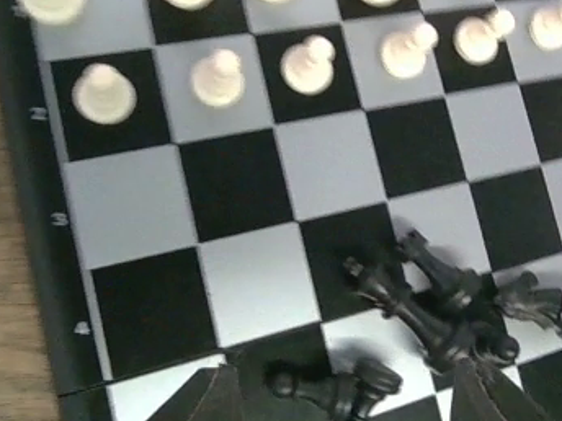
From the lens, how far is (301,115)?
208mm

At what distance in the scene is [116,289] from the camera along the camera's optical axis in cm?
19.1

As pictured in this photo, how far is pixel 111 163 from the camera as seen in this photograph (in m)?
0.195

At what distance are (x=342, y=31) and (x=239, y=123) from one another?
4.9cm

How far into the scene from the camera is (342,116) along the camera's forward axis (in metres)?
0.211

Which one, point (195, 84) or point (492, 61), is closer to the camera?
point (195, 84)

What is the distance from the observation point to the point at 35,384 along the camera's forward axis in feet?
0.653

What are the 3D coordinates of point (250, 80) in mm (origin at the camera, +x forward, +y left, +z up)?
(206, 9, 42)

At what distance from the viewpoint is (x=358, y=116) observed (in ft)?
0.697

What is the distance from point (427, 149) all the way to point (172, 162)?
0.085 m

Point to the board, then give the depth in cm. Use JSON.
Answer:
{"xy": [126, 208], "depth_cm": 19.4}

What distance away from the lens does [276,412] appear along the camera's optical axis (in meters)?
0.196

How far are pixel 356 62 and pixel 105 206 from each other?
0.094 m

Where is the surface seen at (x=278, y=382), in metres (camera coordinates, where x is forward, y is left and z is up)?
(0.191, 0.000, -0.050)

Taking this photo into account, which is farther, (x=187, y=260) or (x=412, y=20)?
(x=412, y=20)

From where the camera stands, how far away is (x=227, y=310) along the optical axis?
0.197 meters

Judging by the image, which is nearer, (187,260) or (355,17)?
(187,260)

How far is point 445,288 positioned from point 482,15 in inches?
4.08
